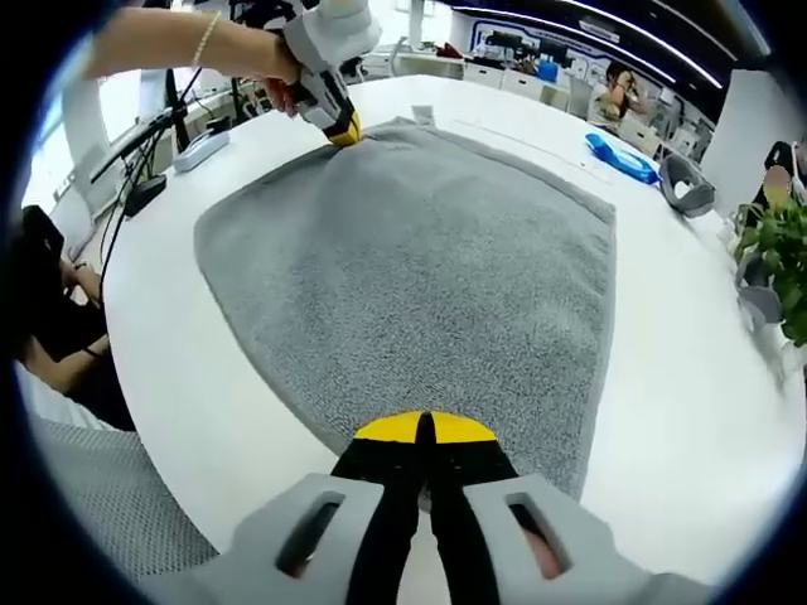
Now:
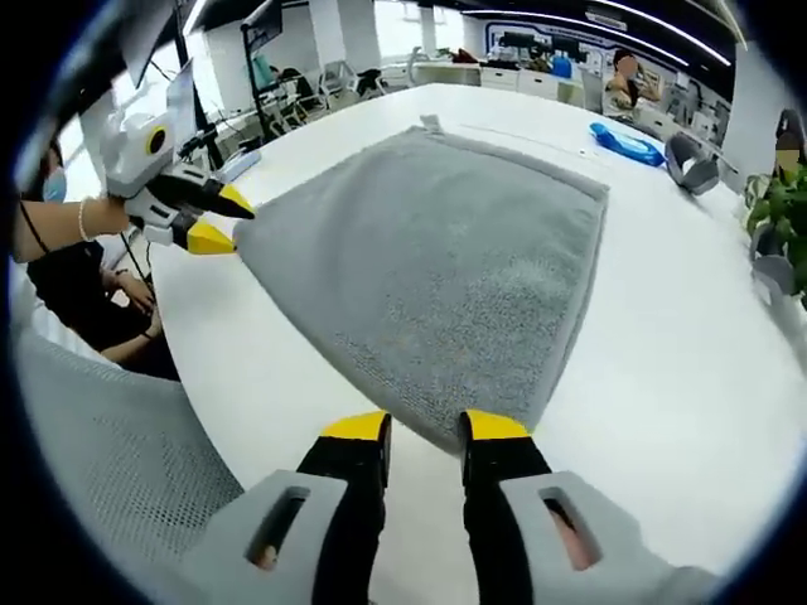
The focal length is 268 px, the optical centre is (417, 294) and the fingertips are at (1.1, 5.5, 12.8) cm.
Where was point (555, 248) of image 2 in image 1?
[578, 284]
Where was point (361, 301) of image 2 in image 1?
[353, 343]
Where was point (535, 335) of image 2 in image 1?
[567, 399]
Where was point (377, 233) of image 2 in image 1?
[369, 246]
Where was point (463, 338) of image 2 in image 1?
[490, 408]
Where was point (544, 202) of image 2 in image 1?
[555, 221]
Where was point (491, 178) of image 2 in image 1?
[495, 185]
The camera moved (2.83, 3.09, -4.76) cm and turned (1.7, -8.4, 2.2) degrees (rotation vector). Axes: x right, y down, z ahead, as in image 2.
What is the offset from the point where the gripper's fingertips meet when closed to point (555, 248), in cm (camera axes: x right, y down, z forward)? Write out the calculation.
Match in image 1: (578, 284)
Lens distortion: too large to triangulate
Depth by eye ≈ 20.9 cm
Right of the camera ≈ 12.0 cm
Down from the camera ≈ -3.9 cm
From the fingertips = (right, down, depth) - fingertips = (12.0, -3.9, 20.9) - (1.1, 5.5, 12.8) = (10.9, -9.4, 8.1) cm
If I closed now, would that point be between the fingertips? no
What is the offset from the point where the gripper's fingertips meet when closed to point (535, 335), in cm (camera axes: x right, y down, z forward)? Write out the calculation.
Match in image 1: (567, 399)
Lens distortion: too large to triangulate
Depth by eye ≈ 16.1 cm
Right of the camera ≈ 7.7 cm
Down from the camera ≈ 2.7 cm
From the fingertips = (right, down, depth) - fingertips = (7.7, 2.7, 16.1) - (1.1, 5.5, 12.8) = (6.6, -2.8, 3.3) cm
If I closed now, would that point be between the fingertips? no
